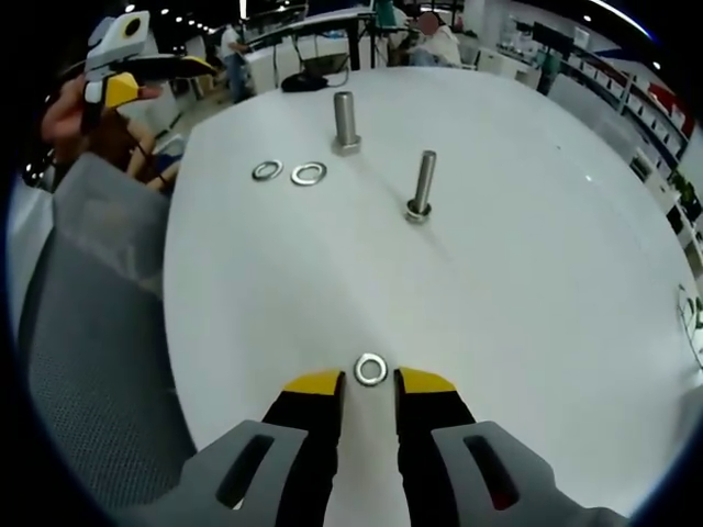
Tell me the distance between the camera and the small washer @ (370, 370).
Answer:
About 125 mm.
Tell me the distance between the camera and the spot at (442, 149).
Answer:
About 230 mm.
For this image, determine the depth of the spot at (513, 118).
Answer:
About 307 mm.
Say which is nearer to the lens: the spot at (481, 129) or the spot at (176, 209).
Answer:
The spot at (176, 209).
Which is further into the scene, the spot at (358, 441) or the spot at (537, 309)?
Answer:
The spot at (537, 309).
Checking: how far is the spot at (176, 209) from the spot at (358, 441)?
Answer:
About 300 mm.
Guess how far the spot at (203, 416) is from the lens.
Answer:
About 108 mm.
